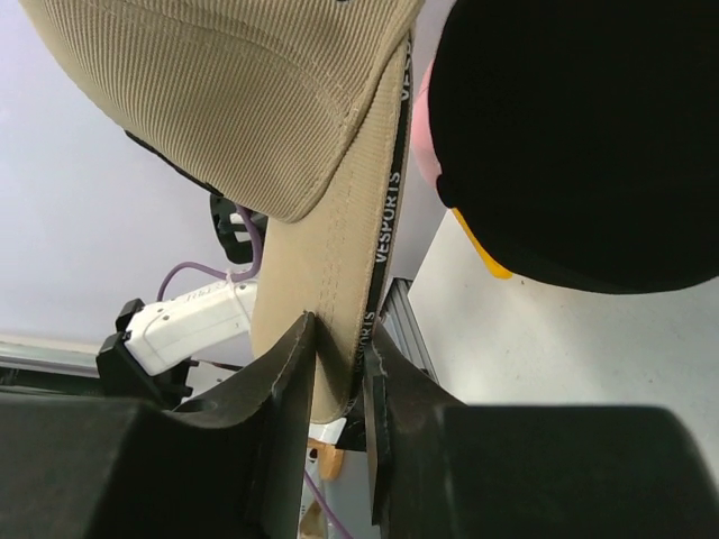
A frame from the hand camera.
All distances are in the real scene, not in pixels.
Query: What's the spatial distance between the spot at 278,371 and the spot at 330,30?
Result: 0.073 m.
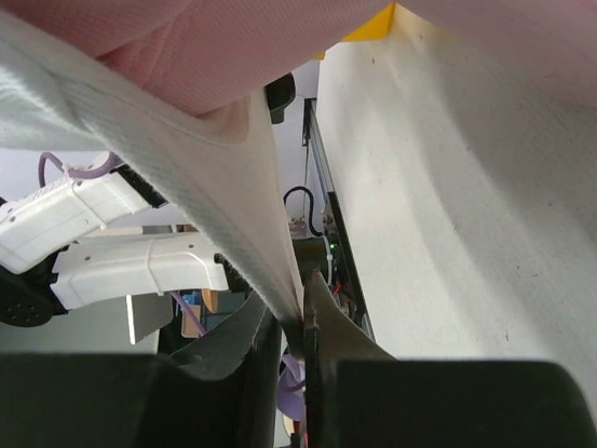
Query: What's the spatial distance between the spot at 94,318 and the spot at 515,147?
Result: 3.268 m.
